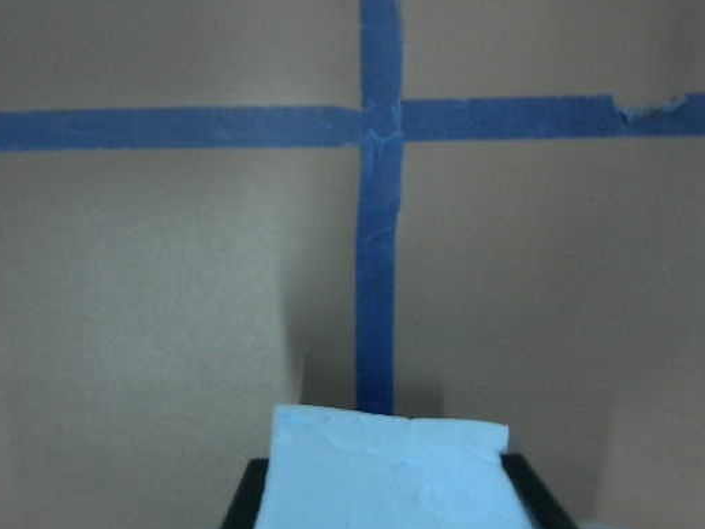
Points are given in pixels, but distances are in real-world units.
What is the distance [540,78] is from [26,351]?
15.2 centimetres

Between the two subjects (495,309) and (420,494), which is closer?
(420,494)

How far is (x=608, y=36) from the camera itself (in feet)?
0.48

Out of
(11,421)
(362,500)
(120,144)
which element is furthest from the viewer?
(11,421)

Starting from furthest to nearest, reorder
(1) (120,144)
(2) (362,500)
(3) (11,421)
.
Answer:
1. (3) (11,421)
2. (1) (120,144)
3. (2) (362,500)

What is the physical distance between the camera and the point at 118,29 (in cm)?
15.1

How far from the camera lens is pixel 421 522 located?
133mm

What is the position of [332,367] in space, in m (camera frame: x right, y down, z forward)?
(-0.005, 0.027, 0.170)

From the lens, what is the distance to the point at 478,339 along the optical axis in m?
0.17

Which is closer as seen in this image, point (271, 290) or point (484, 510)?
point (484, 510)

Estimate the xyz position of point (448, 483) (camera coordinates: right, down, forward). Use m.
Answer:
(0.022, 0.050, 0.146)

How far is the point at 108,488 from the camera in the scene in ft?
0.60

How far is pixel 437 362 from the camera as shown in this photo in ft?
0.55

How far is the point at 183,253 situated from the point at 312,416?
5.4 centimetres

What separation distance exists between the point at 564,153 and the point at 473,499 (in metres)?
0.08

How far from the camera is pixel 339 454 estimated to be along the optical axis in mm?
151

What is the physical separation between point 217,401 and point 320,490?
4.8cm

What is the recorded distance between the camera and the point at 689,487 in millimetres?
173

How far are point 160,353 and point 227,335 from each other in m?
0.02

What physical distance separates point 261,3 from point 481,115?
2.29 inches

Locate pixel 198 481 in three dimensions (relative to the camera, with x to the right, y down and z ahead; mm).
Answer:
(-44, 62, 181)

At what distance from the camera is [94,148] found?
0.520 ft
